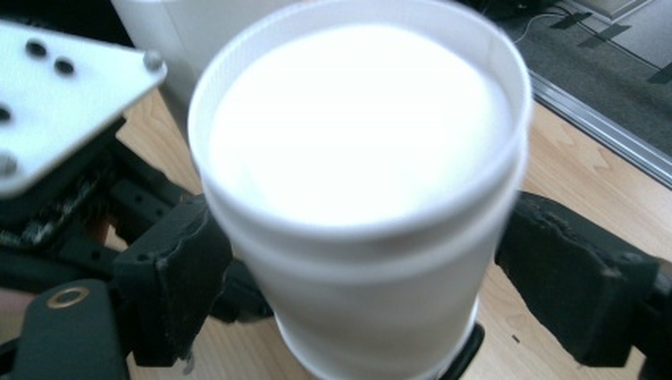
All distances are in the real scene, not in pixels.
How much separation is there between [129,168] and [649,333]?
16.9 centimetres

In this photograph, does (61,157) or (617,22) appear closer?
(61,157)

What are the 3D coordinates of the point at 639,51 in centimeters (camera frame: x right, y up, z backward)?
(109.2, 49.7, -123.0)

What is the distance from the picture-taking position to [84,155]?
0.384 feet

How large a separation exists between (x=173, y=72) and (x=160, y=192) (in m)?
0.057

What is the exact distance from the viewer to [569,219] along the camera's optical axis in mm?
76

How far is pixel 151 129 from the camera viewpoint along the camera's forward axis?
1.353ft

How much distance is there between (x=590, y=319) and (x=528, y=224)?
0.073 feet

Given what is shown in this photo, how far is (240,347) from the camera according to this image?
0.277m

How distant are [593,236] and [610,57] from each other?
1565mm

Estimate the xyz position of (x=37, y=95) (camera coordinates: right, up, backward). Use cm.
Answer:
(-7.7, 2.4, -8.8)

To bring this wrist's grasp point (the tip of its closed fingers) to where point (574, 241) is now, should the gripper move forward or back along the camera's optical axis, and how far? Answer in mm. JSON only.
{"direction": "back", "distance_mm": 43}

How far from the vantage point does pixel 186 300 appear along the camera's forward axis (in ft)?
0.235

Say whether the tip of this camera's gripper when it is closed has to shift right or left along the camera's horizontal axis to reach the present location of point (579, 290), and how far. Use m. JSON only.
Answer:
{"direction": "right", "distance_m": 0.040}

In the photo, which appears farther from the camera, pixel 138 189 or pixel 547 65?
pixel 547 65

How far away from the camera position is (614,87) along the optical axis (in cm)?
115.6

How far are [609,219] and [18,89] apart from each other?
0.387m

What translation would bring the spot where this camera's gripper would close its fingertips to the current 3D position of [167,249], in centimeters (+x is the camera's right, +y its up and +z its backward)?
(-4.2, -0.5, 4.5)

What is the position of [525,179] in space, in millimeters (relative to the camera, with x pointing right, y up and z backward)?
(181, 9, -326)

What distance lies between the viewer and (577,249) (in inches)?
2.68

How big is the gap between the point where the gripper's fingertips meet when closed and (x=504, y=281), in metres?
0.223

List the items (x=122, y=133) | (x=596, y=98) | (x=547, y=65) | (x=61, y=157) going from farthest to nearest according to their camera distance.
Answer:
(x=547, y=65) → (x=596, y=98) → (x=122, y=133) → (x=61, y=157)

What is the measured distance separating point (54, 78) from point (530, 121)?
1.285ft

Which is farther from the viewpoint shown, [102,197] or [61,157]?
[102,197]

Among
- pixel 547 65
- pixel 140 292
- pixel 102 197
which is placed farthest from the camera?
pixel 547 65

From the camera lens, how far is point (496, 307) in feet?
0.889

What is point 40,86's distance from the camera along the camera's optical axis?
89 millimetres
